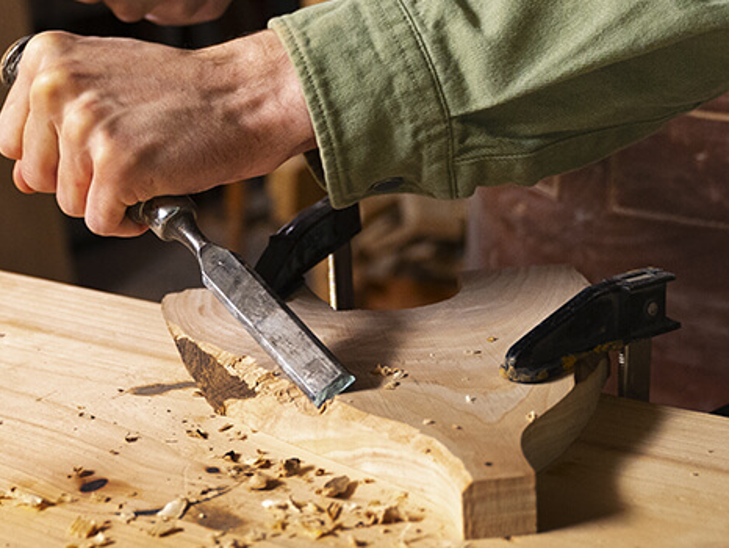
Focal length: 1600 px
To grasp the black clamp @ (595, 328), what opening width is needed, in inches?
1.8 in.
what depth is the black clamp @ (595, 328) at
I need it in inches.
23.3 in.
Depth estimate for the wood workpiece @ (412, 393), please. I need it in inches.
22.7 in.
